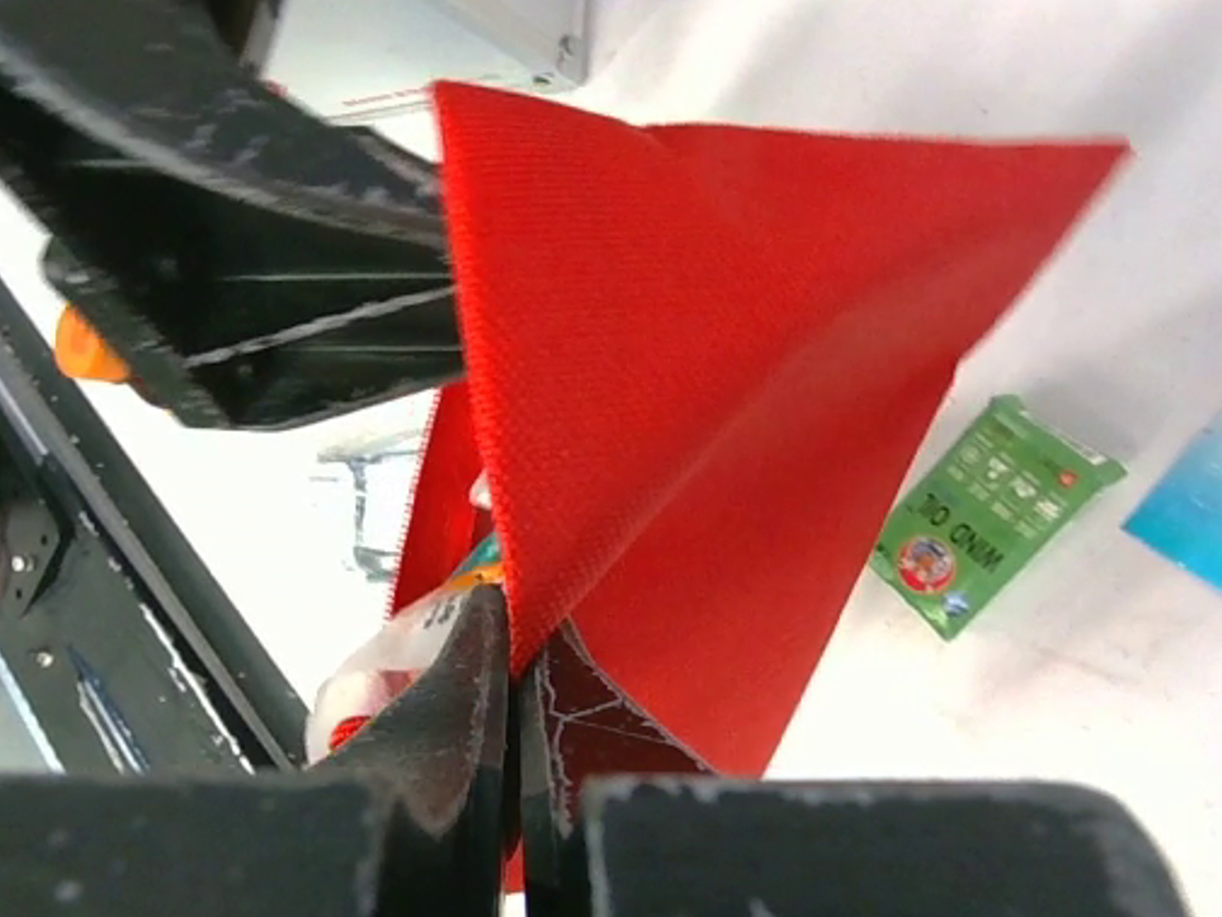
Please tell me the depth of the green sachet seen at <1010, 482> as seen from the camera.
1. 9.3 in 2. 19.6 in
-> 1
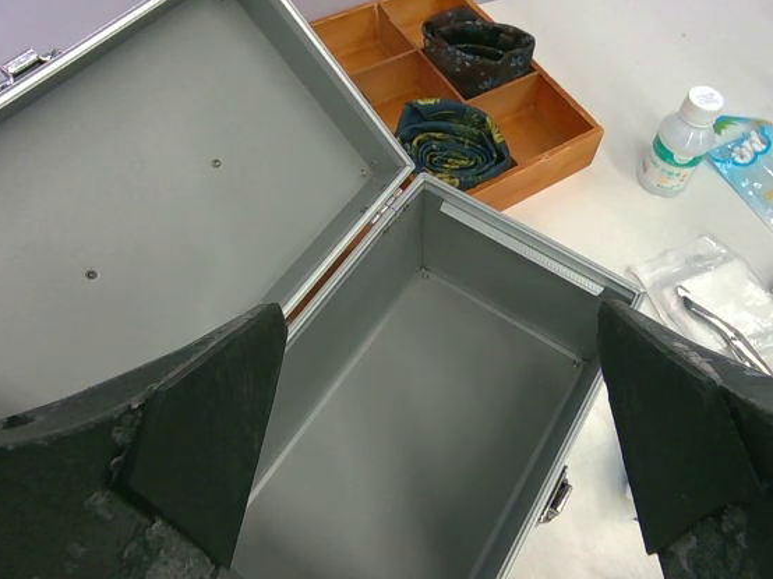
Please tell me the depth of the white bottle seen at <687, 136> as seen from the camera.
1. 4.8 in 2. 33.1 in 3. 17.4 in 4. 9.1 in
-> 3
